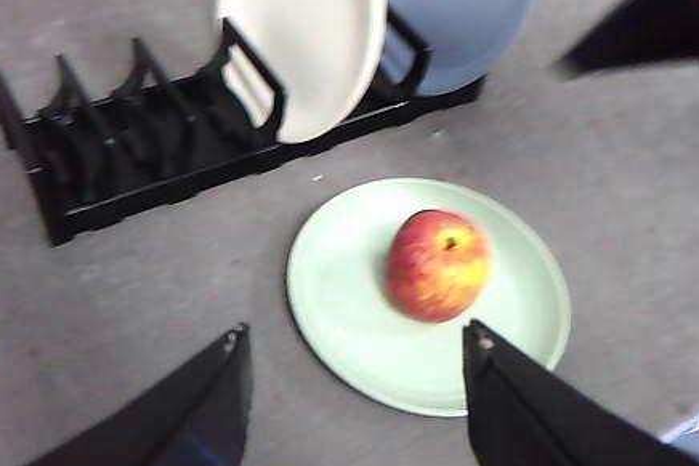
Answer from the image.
Give the horizontal offset in the image from the fingertips to the plate at (347, 327). Answer in cm.
0.8 left

Along the tool's pointing axis, how far past the tip is the plate at (347, 327)? Answer in cm. Number only.
33.1

